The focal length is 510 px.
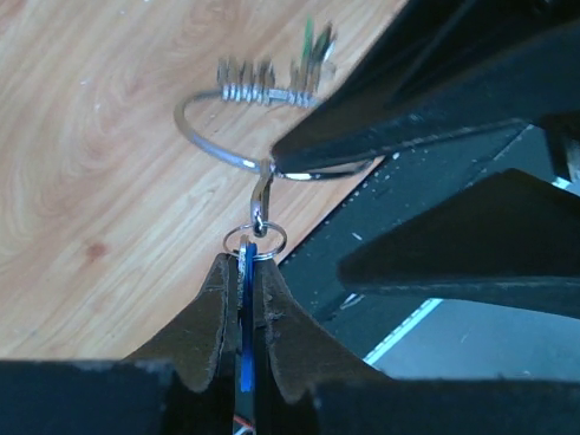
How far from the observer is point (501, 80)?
4.39 inches

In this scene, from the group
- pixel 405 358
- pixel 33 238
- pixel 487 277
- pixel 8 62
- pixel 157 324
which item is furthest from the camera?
pixel 405 358

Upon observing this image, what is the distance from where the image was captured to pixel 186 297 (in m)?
0.407

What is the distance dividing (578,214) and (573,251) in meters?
0.015

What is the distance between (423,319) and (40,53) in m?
0.366

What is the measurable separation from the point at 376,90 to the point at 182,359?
9.8cm

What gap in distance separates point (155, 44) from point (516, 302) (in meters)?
0.276

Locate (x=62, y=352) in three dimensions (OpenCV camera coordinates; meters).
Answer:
(-0.185, 0.110, 0.403)

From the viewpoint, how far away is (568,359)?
1.649 ft

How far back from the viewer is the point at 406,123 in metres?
0.127

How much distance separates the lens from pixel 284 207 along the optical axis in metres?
0.395

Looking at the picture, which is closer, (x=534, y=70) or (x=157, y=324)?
(x=534, y=70)

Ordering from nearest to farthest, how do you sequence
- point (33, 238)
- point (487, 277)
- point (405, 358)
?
point (487, 277) < point (33, 238) < point (405, 358)

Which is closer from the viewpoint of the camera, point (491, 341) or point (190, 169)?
point (190, 169)

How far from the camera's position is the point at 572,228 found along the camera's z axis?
0.508ft

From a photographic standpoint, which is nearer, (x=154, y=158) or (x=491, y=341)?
(x=154, y=158)

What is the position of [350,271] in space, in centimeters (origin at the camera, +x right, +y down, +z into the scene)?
(2.0, 1.8, 18.0)

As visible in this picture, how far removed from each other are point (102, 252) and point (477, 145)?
300 mm

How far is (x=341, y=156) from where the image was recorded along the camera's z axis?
141 mm

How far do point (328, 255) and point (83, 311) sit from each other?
7.88 inches

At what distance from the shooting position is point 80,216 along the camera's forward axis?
36.6 cm

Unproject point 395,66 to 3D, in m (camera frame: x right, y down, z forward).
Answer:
(0.030, -0.044, 0.149)

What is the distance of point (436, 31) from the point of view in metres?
0.150
